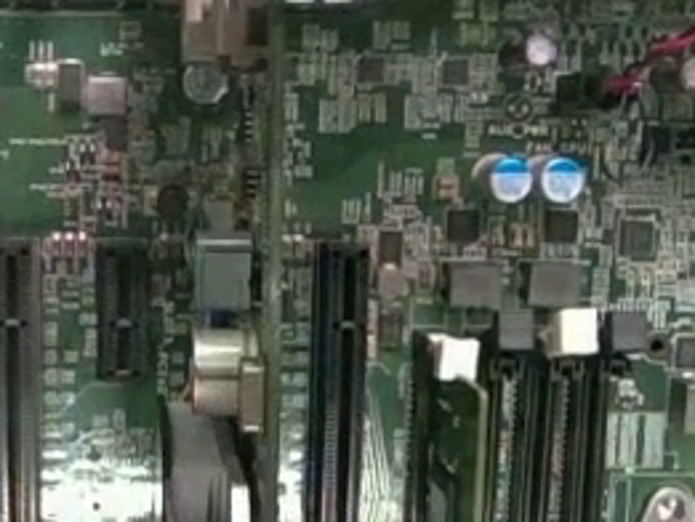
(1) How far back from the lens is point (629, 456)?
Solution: 21.7 cm.
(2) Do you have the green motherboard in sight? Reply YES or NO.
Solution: YES.
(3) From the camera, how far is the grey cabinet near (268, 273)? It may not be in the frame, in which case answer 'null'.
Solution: null
